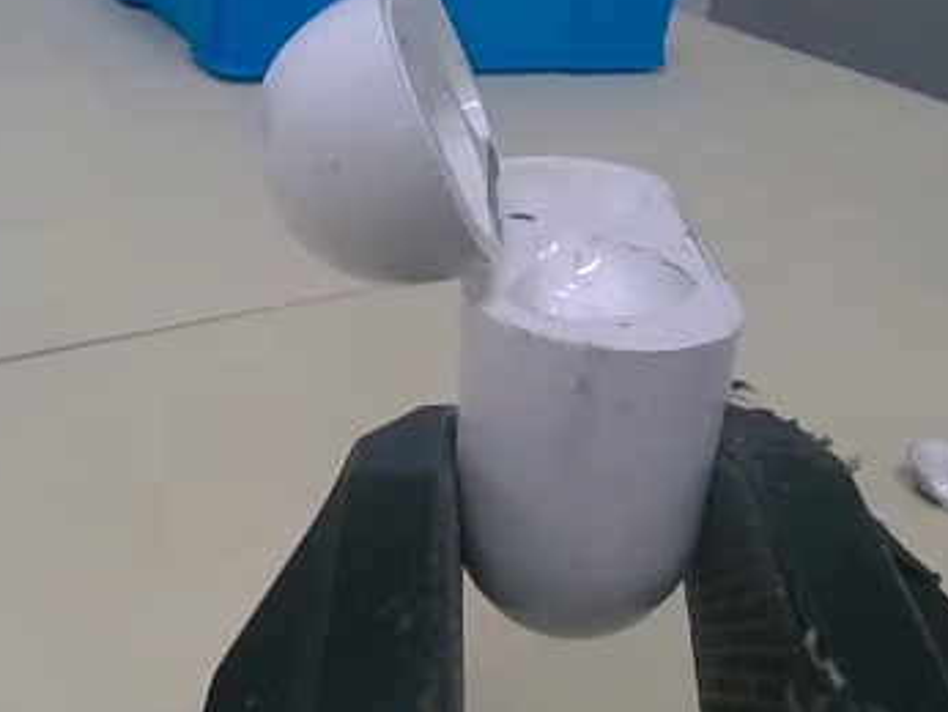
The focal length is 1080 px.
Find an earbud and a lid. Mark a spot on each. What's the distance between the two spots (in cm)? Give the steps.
Earbud: at (941, 466), depth ≈ 28.0 cm
Lid: at (382, 171), depth ≈ 7.3 cm
Offset in the image plane ≈ 13.2 cm
Depth offset = 28.0 - 7.3 = 20.7 cm
Total distance = √(offset in the image plane² + depth offset²) = √(13.2² + 20.7²) = 24.6 cm
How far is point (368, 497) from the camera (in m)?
0.077
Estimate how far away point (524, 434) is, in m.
0.076
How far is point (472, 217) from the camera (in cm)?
7.7
